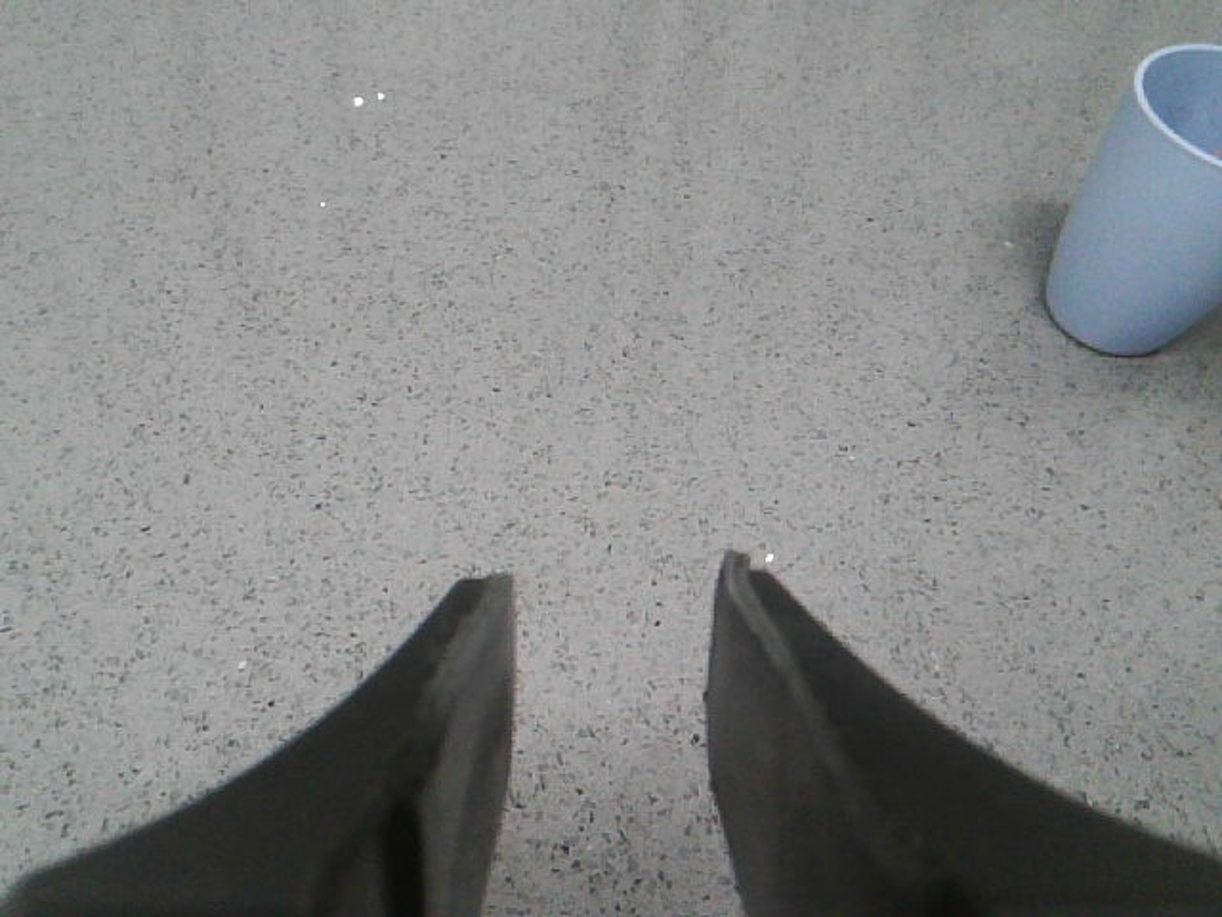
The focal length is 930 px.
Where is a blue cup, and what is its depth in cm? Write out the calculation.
Location: (1135, 277)
Endpoints: (1134, 75), (1134, 354)
Size in the image = 354 - 75 = 279 px
Real size ~ 11.4 cm
Distance from the camera = focal length * real size / size in the image = 930 * 11.4 / 279 = 38.0 cm
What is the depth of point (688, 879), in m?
0.271
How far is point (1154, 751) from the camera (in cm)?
30.1
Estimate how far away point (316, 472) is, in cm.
34.2
